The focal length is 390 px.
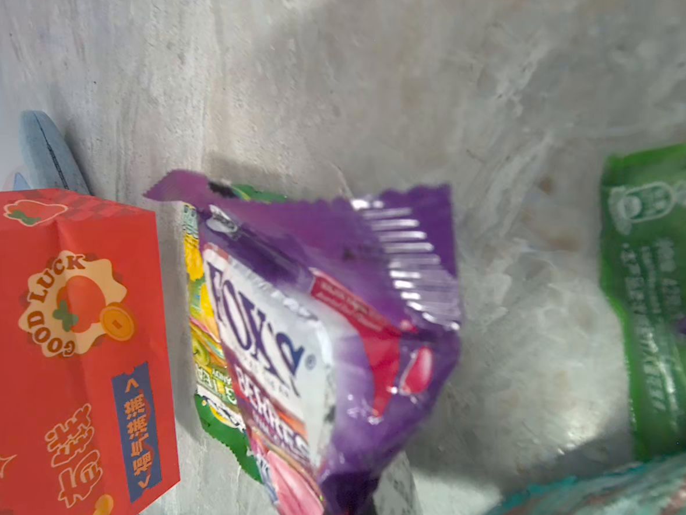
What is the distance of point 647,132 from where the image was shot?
103 millimetres

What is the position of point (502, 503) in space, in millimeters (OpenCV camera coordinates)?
(64, 92, 148)

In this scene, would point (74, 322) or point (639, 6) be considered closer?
point (639, 6)

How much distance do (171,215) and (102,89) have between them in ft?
0.366

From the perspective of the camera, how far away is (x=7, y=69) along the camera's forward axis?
0.454 m

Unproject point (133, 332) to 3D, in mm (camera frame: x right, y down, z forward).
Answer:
(-133, 46, 251)

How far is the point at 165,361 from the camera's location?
0.275m

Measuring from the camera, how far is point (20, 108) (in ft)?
1.507

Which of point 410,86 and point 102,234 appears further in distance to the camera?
point 102,234

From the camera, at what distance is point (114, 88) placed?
0.971ft

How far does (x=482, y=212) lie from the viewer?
0.135 m

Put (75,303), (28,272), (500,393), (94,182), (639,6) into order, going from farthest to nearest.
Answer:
(94,182), (75,303), (28,272), (500,393), (639,6)

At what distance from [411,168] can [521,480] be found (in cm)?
11.9

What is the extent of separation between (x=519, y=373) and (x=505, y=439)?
0.091 feet

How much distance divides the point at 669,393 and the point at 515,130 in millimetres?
81

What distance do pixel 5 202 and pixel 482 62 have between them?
0.863ft

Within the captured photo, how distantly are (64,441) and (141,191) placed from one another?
6.52 inches

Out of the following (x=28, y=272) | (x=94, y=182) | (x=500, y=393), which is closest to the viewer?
(x=500, y=393)

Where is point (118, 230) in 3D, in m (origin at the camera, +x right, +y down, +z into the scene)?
(-0.132, -0.014, 0.236)

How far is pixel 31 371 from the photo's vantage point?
8.04 inches

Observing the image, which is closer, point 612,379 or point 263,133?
point 612,379

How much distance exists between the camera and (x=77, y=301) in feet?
0.726

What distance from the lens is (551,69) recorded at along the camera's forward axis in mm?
115
